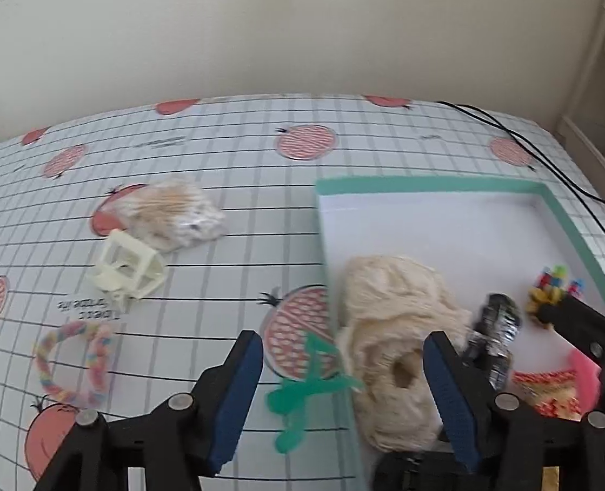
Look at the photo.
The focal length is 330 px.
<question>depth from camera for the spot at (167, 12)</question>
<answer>36.4 cm</answer>
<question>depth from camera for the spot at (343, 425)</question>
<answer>16.6 cm</answer>
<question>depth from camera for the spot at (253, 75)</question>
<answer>44.9 cm</answer>
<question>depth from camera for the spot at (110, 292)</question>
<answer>20.0 cm</answer>
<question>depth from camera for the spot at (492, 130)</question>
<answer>37.8 cm</answer>
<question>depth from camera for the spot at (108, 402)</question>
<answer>17.1 cm</answer>
